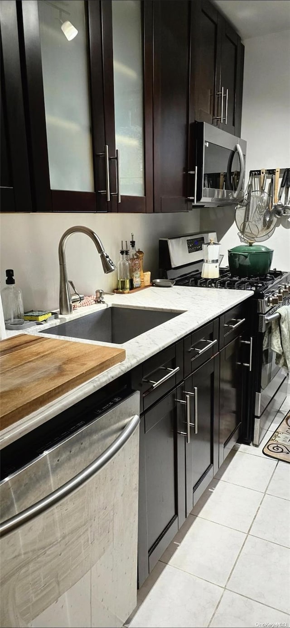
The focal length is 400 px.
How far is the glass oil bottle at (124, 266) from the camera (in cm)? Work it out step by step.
Endpoints: (122, 241), (123, 292)
True size ≈ 22.4 cm
Size in pixels = √((123 − 122)² + (292 − 241)²) = 51 px
Depth = focal length × true size / size in pixels = 400 × 22.4 / 51 = 175.7 cm
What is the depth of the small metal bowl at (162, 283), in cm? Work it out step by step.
Endpoints: (152, 282), (174, 283)
True size ≈ 10.5 cm
Size in pixels = √((174 − 152)² + (283 − 282)²) = 22 px
Depth = focal length × true size / size in pixels = 400 × 10.5 / 22 = 190.9 cm
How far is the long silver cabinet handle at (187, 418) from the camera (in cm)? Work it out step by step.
Endpoints: (186, 392), (187, 443)
True size ≈ 16.1 cm
Size in pixels = √((187 − 186)² + (443 − 392)²) = 51 px
Depth = focal length × true size / size in pixels = 400 × 16.1 / 51 = 126.3 cm
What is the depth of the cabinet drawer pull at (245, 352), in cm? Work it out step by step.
Endpoints: (251, 336), (249, 371)
True size ≈ 15.9 cm
Size in pixels = √((251 − 249)² + (371 − 336)²) = 35 px
Depth = focal length × true size / size in pixels = 400 × 15.9 / 35 = 181.7 cm
